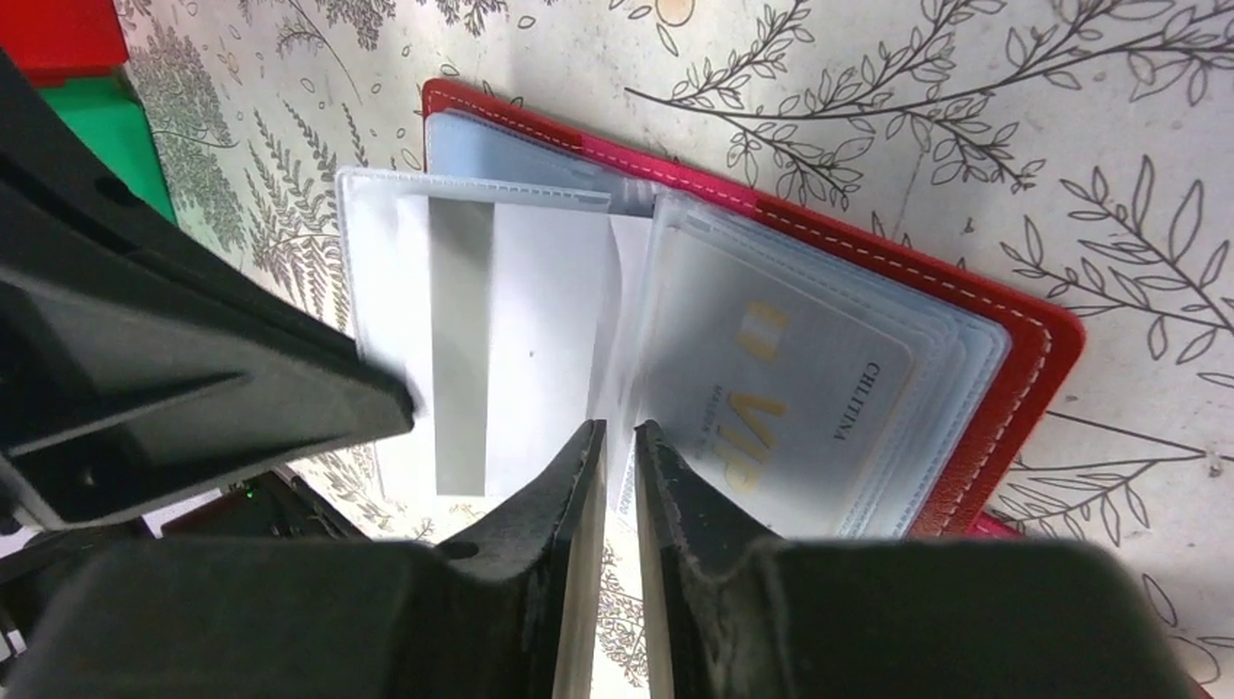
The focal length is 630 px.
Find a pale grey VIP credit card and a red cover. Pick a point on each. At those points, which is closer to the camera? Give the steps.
Pale grey VIP credit card: at (777, 377), depth ≈ 12.5 cm
Red cover: at (1047, 334), depth ≈ 9.6 cm
Comparison: 9.6 < 12.5
Closer: red cover
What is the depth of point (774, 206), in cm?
11.8
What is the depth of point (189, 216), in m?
0.347
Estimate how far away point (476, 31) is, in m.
0.153
